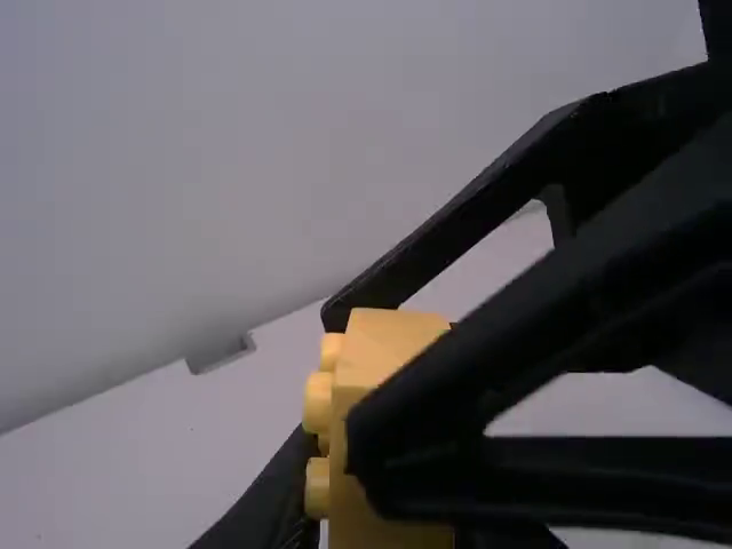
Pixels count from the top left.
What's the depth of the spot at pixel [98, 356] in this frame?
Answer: Approximately 16.4in.
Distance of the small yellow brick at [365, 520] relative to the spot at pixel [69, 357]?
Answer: Approximately 17.1in.
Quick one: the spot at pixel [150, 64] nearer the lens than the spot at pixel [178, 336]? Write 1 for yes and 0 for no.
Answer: 1
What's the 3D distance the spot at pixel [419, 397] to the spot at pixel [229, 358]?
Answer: Approximately 16.9in.
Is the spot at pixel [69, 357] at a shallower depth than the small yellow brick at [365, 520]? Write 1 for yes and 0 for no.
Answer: 0
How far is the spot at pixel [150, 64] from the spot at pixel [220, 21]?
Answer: Approximately 2.5in.
